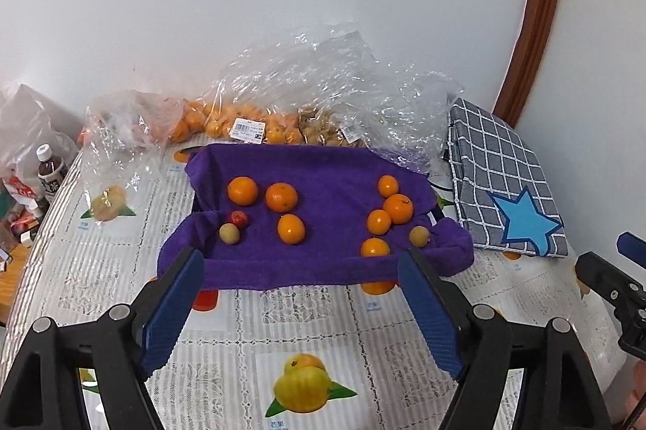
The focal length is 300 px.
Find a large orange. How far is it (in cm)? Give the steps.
Location: (280, 195)
Edges: (265, 197), (297, 197)
Size in pixels = 297 - 265 = 32 px
Actual size ≈ 4.2 cm
Distance from the camera = focal length × actual size / size in pixels = 300 × 4.2 / 32 = 39.4 cm
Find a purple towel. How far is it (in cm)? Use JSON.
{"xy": [334, 182], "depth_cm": 45.1}
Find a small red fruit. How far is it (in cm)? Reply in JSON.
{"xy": [239, 219], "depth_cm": 35.7}
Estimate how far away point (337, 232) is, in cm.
38.0
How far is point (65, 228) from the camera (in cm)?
31.9
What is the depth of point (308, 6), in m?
0.49
